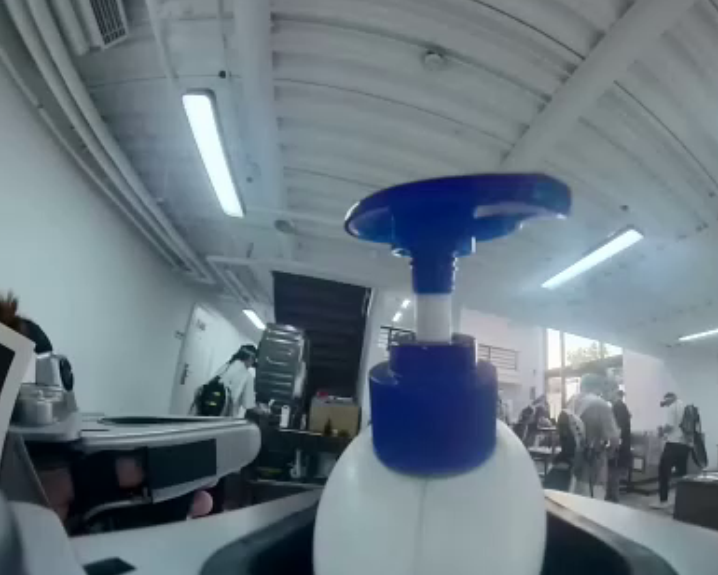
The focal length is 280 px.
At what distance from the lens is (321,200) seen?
8.799 feet

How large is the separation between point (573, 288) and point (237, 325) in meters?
5.51

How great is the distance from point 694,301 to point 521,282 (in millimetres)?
2645

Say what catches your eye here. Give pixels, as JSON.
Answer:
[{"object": "bottle", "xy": [429, 551]}]

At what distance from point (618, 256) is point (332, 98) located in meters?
2.93

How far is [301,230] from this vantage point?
3177mm

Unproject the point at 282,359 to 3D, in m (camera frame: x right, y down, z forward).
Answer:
(-0.894, 0.790, 3.238)

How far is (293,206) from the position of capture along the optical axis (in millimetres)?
2814

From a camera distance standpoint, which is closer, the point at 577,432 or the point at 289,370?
the point at 577,432

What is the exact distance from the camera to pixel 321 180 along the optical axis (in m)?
2.44

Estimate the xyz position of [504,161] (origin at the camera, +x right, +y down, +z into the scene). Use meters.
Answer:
(0.959, -0.936, 1.784)

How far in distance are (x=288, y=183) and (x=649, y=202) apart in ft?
9.89

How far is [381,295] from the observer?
3844mm

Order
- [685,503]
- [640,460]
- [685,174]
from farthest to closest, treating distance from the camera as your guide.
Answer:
[640,460] > [685,174] > [685,503]

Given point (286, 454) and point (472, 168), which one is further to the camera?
point (286, 454)

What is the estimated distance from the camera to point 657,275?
2.09m

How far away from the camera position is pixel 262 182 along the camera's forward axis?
2.52m

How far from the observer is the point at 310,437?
2.36 m
